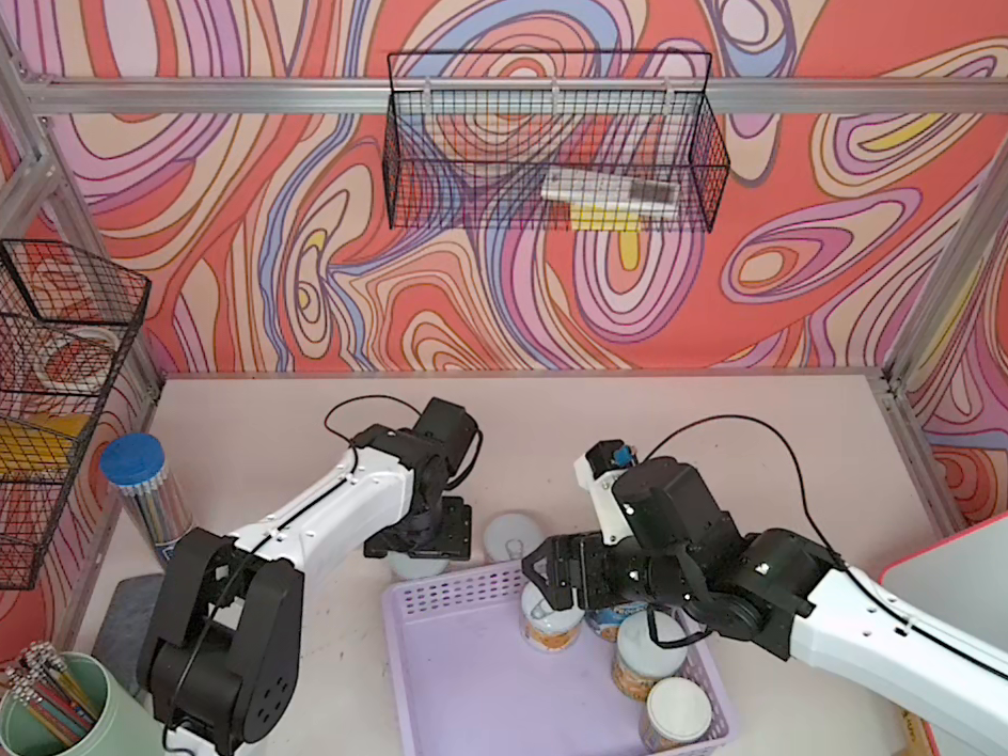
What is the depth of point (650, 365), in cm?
125.9
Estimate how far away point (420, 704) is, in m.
0.897
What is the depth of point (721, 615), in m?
0.557
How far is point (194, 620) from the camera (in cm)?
52.2
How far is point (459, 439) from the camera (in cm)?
79.7
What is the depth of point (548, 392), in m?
1.269
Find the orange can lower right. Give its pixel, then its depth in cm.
(676, 709), 81.2 cm
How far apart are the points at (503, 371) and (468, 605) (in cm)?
44.7
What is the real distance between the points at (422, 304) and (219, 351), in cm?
33.6
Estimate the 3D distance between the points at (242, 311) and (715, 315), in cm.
71.2
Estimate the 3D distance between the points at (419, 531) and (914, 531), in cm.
69.9
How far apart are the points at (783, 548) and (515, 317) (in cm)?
69.4
